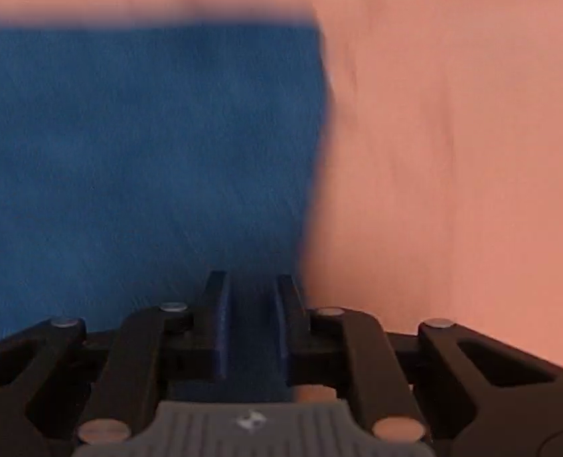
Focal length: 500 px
Which one is more in the foreground, the spot at <551, 25> or the spot at <431, 290>?
the spot at <431, 290>

Where along the depth axis is the spot at <401, 130>, counting from the camera?
0.226 meters

The spot at <394, 369> — depth?
0.077 meters

I need to know which is nearer the camera, the spot at <150, 384> or the spot at <422, 12>.
the spot at <150, 384>

Judge whether the spot at <413, 70> lies more than 0.4 meters away from the camera. Answer yes or no.
no

